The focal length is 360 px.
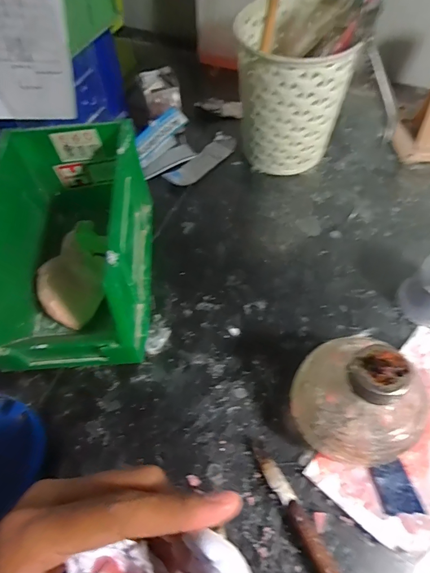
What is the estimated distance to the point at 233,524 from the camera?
0.697ft

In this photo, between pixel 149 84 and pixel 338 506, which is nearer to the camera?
pixel 338 506

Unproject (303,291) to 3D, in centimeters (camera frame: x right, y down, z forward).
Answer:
(7.2, 0.5, 30.2)

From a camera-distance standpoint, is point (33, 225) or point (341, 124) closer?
point (33, 225)

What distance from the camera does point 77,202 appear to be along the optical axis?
35.2 cm

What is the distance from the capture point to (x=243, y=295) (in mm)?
302

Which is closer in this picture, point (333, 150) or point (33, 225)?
point (33, 225)

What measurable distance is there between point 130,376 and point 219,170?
9.01 inches

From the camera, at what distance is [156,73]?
0.376 metres

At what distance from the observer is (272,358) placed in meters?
0.270

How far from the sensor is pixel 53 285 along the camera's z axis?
273 mm

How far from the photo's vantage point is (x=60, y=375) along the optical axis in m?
0.270

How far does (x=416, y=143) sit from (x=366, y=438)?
310 mm

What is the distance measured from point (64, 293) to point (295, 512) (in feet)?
0.712

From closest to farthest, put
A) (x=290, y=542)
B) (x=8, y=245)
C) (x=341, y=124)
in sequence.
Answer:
(x=290, y=542) → (x=8, y=245) → (x=341, y=124)

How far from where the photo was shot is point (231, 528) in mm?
212

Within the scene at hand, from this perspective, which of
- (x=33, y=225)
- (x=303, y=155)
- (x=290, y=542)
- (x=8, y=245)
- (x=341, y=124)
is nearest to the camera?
(x=290, y=542)

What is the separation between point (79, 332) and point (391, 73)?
44.9cm

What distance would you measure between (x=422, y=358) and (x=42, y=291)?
0.941ft

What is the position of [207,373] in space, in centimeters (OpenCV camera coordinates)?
(-0.6, 6.5, 26.5)

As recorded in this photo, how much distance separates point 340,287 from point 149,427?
187 mm

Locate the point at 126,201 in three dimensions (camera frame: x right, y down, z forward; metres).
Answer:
(-0.063, -0.060, 0.263)

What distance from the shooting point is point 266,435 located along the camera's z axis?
24.1cm
